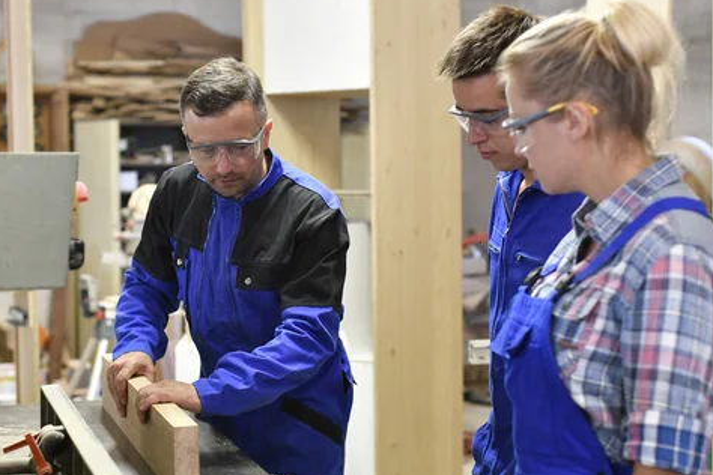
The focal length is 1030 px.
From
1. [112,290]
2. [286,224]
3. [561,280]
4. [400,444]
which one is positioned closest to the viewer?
[561,280]

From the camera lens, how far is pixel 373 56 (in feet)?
11.4

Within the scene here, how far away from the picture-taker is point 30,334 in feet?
12.1

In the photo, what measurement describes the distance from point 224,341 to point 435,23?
1968 millimetres

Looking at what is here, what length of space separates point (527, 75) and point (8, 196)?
2.04 ft

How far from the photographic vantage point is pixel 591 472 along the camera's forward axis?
3.96 feet

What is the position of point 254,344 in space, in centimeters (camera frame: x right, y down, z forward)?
(-20, 22, 204)

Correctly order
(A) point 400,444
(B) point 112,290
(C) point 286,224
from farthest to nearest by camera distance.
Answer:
(B) point 112,290
(A) point 400,444
(C) point 286,224

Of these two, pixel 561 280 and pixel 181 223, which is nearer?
pixel 561 280

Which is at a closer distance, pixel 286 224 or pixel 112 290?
pixel 286 224

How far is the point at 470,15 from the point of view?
23.6 feet

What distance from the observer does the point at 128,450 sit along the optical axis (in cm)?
187

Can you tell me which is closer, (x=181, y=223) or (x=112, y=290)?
(x=181, y=223)

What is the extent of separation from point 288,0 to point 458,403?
1607 mm

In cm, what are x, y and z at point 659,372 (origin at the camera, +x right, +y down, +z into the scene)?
(32, 14, 110)

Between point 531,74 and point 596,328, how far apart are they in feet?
1.00

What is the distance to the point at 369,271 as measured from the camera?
3833 millimetres

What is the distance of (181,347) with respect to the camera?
3.73 metres

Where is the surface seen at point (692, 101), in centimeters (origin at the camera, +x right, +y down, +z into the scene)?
(192, -78, 594)

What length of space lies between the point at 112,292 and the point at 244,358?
485cm

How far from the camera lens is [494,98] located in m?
1.61

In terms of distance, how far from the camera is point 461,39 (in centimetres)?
163

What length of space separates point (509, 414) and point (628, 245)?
18.7 inches
